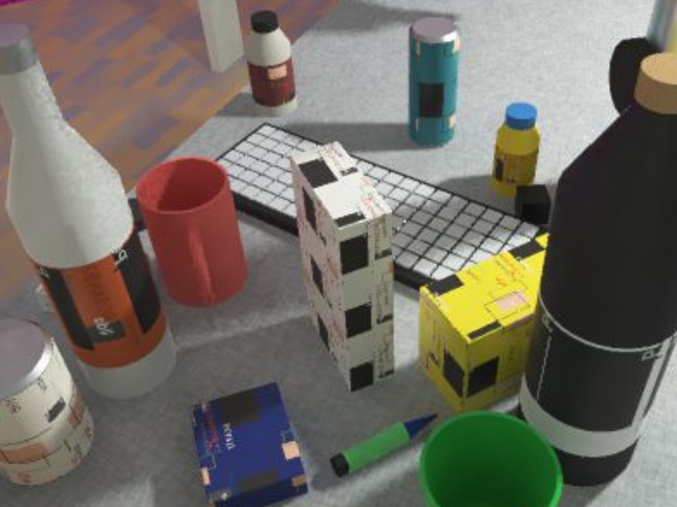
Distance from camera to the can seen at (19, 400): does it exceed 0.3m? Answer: yep
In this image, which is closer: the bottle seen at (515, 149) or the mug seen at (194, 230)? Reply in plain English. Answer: The mug, by the look of it.
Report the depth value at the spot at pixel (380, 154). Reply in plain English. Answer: Maybe 0.845m.
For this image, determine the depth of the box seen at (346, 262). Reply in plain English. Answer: The box seen at (346, 262) sits about 0.511m away.
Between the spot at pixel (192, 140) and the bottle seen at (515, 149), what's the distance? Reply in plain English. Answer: ~0.376m
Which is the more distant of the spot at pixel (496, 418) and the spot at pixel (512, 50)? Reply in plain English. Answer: The spot at pixel (512, 50), by depth.
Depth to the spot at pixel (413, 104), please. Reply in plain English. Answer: Its depth is about 0.820m.
